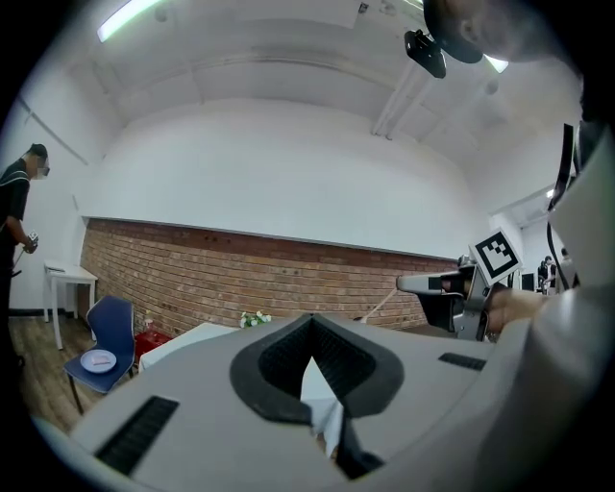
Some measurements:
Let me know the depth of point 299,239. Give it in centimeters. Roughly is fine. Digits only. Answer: 97
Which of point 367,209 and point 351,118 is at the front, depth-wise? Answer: point 367,209
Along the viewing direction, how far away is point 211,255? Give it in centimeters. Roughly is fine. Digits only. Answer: 96
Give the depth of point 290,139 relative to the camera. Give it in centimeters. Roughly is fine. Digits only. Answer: 110
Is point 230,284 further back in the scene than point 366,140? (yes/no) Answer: No
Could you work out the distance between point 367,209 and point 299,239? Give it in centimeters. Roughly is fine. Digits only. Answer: 58
